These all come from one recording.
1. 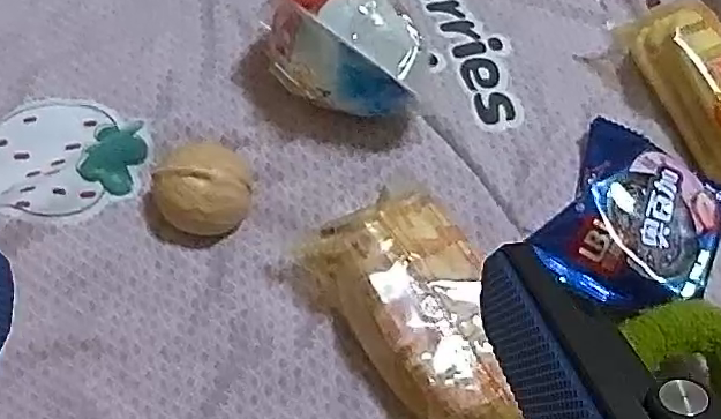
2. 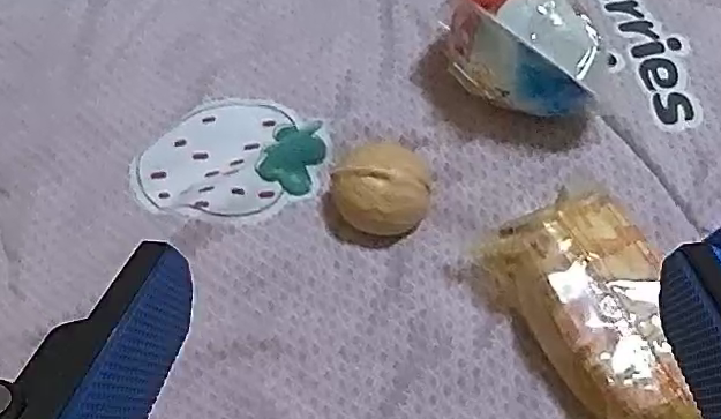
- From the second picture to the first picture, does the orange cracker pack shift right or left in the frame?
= left
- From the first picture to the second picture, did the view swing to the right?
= no
